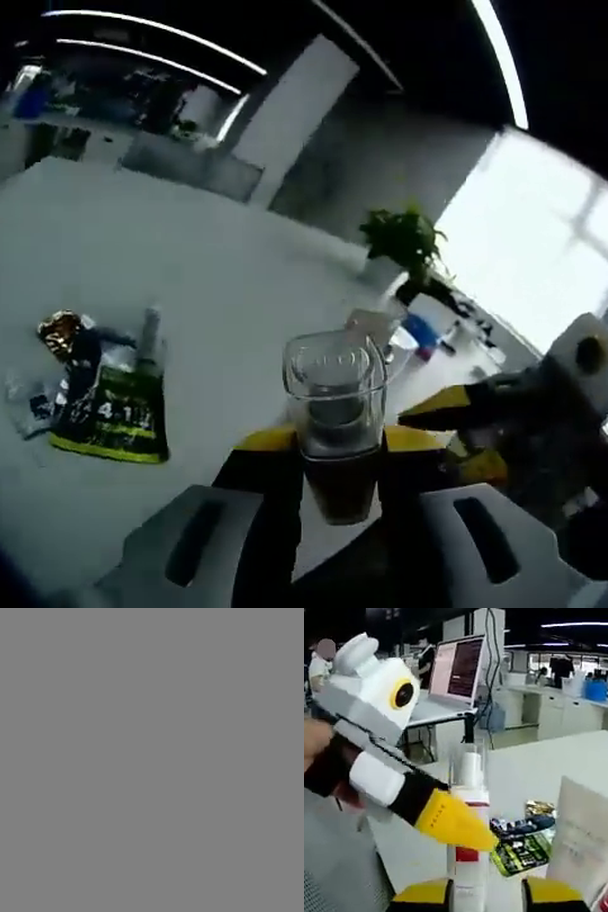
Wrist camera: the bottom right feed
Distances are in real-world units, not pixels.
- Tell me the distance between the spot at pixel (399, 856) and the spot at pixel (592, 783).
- Roughly 0.476 m in a straight line.
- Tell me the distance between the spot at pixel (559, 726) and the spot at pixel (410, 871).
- Roughly 2.918 m in a straight line.
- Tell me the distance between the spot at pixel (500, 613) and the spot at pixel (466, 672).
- Roughly 4.650 m in a straight line.
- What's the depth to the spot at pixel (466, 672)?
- Its depth is about 0.714 m.
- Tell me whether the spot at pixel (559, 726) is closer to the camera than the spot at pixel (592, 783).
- no
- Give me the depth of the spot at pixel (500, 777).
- The depth is 0.574 m.
